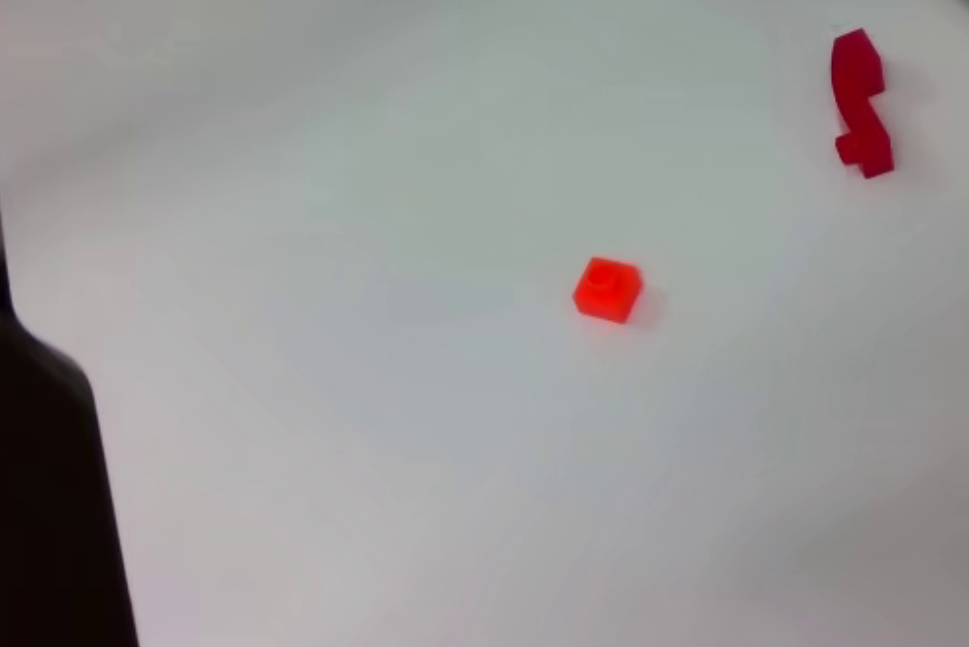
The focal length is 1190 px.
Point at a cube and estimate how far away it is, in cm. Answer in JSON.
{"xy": [608, 288], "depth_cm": 35.8}
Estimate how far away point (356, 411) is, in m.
0.37
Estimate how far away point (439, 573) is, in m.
0.33
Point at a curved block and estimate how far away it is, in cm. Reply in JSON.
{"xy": [855, 105], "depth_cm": 36.7}
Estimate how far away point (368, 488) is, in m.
0.35
